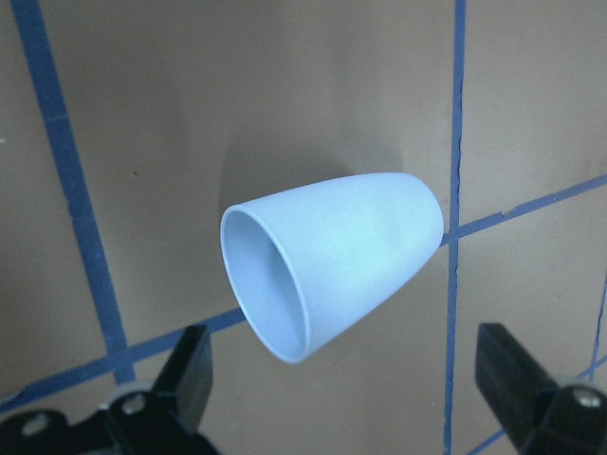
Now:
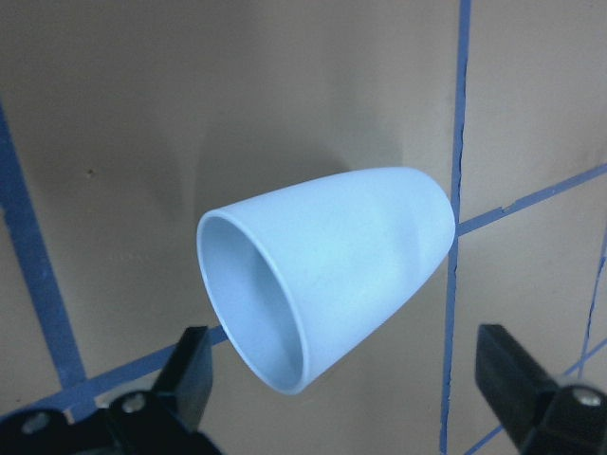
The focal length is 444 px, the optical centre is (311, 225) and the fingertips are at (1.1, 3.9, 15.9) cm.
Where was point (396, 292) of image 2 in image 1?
[387, 279]
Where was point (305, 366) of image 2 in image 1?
[307, 338]
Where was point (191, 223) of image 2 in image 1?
[216, 216]
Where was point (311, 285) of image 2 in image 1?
[314, 271]
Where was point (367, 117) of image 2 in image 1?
[370, 127]
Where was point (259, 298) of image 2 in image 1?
[272, 282]
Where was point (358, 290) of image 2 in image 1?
[354, 275]
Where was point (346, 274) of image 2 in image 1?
[344, 261]
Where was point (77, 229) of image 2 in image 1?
[123, 220]
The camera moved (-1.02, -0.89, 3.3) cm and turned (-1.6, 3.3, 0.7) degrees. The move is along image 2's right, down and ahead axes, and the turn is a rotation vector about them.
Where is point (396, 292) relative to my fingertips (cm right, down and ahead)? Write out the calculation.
In image 1: (387, 279)
Lens distortion: small
Corrected for the turn = (387, 279) rotated by (1.6, -3.3, -0.7) degrees = (361, 265)
Disparity in x = 361 - 396 = -35 px
Pixels from centre = 361 - 311 = 50 px
Depth = (focal length * move right - pixels from centre * move ahead) / disparity = (444 * (-1.02) - 50 * 3.3) / (-35) = (-452.88 - 165) / (-35) = -617.88 / (-35) = 17.7 cm
Right of the camera = (x - centre x) * depth / focal length = (396 - 311) * 17.7 / 444 = 3.4 cm
Down from the camera = (y - centre y) * depth / focal length = (292 - 225) * 17.7 / 444 = 2.7 cm
Offset = (right, down, depth) - fingertips = (3.4, 2.7, 17.7) - (1.1, 3.9, 15.9) = (2.3, -1.2, 1.8) cm
Would closing now pinch that exact spot? no
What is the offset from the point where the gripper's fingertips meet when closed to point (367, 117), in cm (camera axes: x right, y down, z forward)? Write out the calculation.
In image 1: (370, 127)
Lens distortion: small
Corrected for the turn = (370, 127) rotated by (1.6, -3.3, -0.7) degrees = (343, 114)
Disparity in x = 343 - 367 = -24 px
Pixels from centre = 343 - 311 = 32 px
Depth = (focal length * move right - pixels from centre * move ahead) / disparity = (444 * (-1.02) - 32 * 3.3) / (-24) = (-452.88 - 105.6) / (-24) = -558.48 / (-24) = 23.3 cm
Right of the camera = (x - centre x) * depth / focal length = (367 - 311) * 23.3 / 444 = 2.9 cm
Down from the camera = (y - centre y) * depth / focal length = (117 - 225) * 23.3 / 444 = -5.7 cm
Offset = (right, down, depth) - fingertips = (2.9, -5.7, 23.3) - (1.1, 3.9, 15.9) = (1.8, -9.6, 7.4) cm
Would closing now pinch that exact spot? no
